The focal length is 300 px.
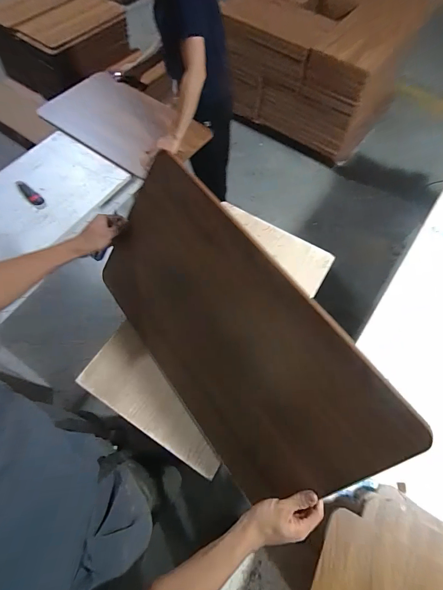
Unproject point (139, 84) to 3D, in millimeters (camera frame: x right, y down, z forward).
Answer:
(-369, -953, 1376)

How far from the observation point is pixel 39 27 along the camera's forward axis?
183.6 cm

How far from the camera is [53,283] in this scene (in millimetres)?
1742

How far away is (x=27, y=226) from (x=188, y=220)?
0.75 metres

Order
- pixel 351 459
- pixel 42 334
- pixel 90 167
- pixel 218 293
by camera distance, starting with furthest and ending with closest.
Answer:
pixel 42 334 > pixel 90 167 > pixel 218 293 > pixel 351 459

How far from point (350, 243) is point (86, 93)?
1915 millimetres

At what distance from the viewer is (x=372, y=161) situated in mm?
2366

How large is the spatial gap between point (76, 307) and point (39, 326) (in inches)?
8.52

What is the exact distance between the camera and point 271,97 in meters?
2.13

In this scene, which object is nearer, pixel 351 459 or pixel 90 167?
pixel 351 459

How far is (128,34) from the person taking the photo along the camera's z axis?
2.11m

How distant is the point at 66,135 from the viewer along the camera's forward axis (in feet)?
4.05

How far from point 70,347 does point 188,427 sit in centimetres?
131.0

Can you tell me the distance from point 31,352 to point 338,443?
67.19 inches

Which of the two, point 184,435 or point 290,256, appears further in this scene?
point 290,256

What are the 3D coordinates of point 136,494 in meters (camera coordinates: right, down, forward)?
(-0.172, 0.404, 0.615)

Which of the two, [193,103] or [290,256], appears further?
[193,103]

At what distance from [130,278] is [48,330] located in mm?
1272

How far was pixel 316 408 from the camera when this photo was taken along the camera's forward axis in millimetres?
538

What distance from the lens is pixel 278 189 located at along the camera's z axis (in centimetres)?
235.8

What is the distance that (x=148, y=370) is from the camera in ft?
2.37

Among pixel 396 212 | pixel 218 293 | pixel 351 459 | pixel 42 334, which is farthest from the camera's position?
pixel 396 212

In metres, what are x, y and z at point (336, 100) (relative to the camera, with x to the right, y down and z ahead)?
(0.739, -1.258, 1.963)
